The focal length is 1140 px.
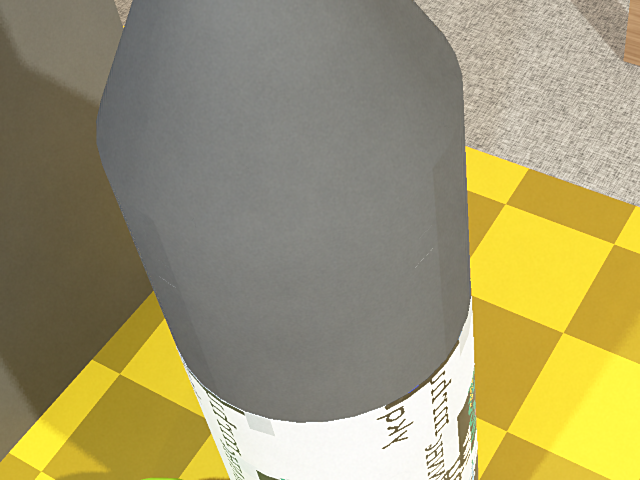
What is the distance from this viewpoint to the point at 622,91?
172.9 cm

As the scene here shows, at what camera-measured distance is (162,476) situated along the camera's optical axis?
18.62 inches

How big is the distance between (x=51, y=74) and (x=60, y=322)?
0.116 metres

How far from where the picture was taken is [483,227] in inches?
21.01

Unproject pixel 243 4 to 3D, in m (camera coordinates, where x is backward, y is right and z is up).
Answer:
(-0.222, -0.015, 0.046)

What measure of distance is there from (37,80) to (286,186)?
0.209m

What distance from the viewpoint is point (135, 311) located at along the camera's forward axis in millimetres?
529

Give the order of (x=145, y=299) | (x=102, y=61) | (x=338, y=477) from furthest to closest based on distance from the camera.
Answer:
1. (x=145, y=299)
2. (x=102, y=61)
3. (x=338, y=477)

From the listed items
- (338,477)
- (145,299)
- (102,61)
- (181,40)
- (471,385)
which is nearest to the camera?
(181,40)

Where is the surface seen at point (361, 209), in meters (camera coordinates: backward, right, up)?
(-0.242, 0.009, 0.007)

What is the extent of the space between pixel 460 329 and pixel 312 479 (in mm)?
63

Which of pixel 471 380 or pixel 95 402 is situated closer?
pixel 471 380

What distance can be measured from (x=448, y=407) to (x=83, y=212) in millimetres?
203

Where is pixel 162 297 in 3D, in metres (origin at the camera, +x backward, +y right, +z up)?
(-0.288, -0.040, -0.015)

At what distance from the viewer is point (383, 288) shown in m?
0.265

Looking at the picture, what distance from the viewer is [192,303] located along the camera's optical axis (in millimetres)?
273

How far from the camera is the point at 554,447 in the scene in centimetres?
45.9

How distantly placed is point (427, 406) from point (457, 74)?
10.0cm

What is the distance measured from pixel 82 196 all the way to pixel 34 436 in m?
0.111

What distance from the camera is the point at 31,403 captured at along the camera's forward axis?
48.9 cm

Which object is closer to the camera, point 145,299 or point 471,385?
point 471,385

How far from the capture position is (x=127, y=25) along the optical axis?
249 millimetres
